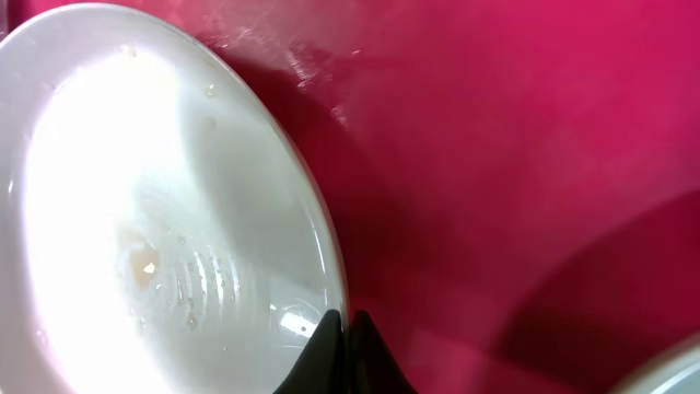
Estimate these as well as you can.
From the lens, the point at (82, 181) is about 5.5 inches away.
The distance between the lens and the plate at (143, 208) is 5.2 inches.
A string stretched from the point at (459, 228) to the plate at (143, 208) would measure 4.4 inches.
Out of the point at (166, 33) and the point at (56, 109), closest to the camera is the point at (166, 33).
In camera coordinates, the point at (114, 136) has a depth of 5.2 inches.
The camera's distance to the point at (102, 192) is greater than its distance to the point at (459, 228) by 1.7 inches.
